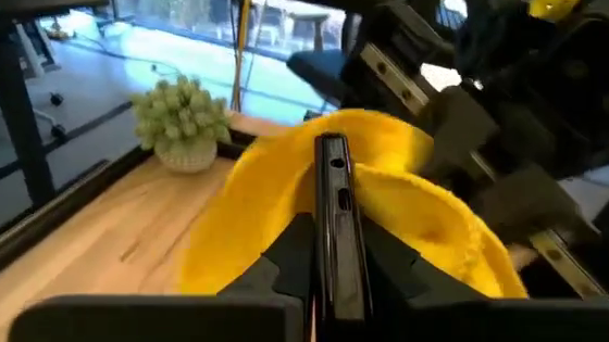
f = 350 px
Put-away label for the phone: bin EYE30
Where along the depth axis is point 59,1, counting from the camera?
roughly 1292 millimeters
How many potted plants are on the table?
There is one potted plant on the table.
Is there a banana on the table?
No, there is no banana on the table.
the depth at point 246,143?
roughly 707 millimeters
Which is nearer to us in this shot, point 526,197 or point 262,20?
point 526,197
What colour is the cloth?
The cloth is bright yellow.
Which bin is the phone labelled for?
Bin EYE30
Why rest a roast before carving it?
Resting lets the juices settle so the meat stays moist when cut.
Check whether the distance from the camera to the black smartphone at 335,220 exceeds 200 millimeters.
no
